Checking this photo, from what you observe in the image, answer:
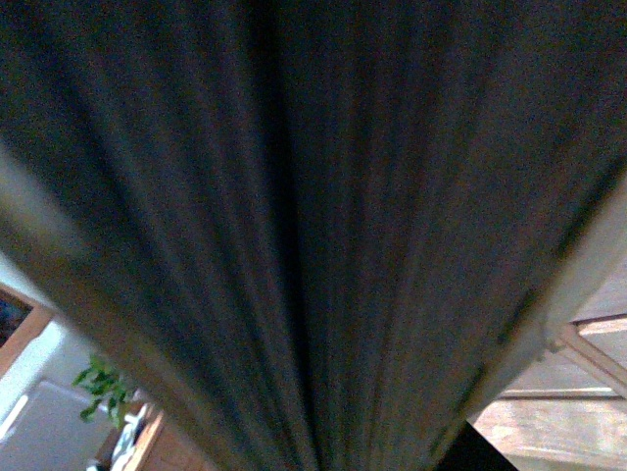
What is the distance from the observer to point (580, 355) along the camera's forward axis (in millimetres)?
508
